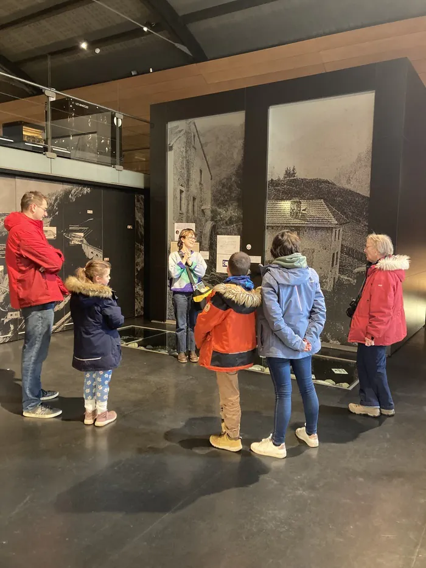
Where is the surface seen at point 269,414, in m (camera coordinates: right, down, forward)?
(0.46, 1.04, 3.47)

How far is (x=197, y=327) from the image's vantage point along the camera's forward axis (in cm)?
276

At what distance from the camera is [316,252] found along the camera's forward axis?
5.74 meters

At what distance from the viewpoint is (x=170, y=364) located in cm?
477

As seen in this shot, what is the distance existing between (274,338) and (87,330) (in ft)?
4.31

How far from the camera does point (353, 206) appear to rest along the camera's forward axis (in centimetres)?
543

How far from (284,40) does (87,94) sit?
15.7 feet

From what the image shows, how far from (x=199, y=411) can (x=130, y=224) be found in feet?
15.4

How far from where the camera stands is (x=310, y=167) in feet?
18.7

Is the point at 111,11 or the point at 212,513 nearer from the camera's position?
the point at 212,513

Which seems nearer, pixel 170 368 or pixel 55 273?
pixel 55 273

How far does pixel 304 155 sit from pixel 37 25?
6958 mm

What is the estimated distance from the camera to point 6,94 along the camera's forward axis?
19.4 ft

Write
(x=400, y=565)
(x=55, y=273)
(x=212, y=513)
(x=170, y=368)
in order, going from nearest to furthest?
(x=400, y=565), (x=212, y=513), (x=55, y=273), (x=170, y=368)

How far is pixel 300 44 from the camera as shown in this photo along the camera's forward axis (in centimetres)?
747

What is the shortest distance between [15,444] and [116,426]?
0.68 meters

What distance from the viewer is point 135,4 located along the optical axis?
795cm

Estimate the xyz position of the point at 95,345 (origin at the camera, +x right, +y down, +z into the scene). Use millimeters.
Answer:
(-816, 428, 3020)

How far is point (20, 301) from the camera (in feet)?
10.6

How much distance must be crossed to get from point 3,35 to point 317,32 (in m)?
6.80

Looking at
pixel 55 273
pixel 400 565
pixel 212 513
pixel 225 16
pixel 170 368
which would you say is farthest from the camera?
pixel 225 16

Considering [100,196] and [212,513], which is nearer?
[212,513]

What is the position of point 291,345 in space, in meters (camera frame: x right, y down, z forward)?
(0.46, 0.36, 2.55)
